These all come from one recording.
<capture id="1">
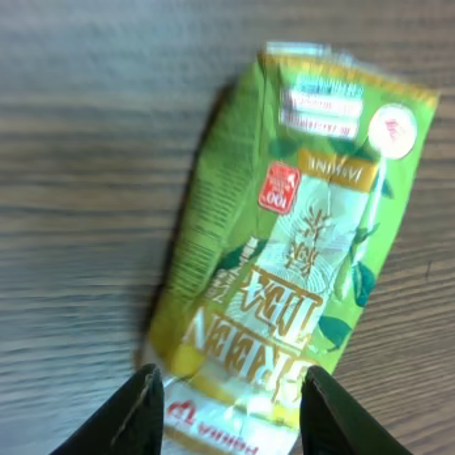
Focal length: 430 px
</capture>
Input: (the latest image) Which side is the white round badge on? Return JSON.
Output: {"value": "right"}
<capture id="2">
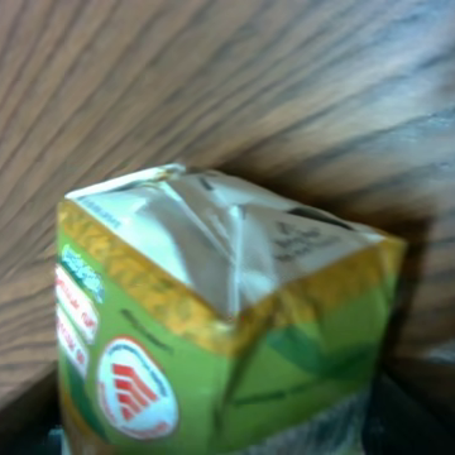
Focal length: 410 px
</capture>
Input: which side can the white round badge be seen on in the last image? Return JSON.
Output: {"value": "left"}
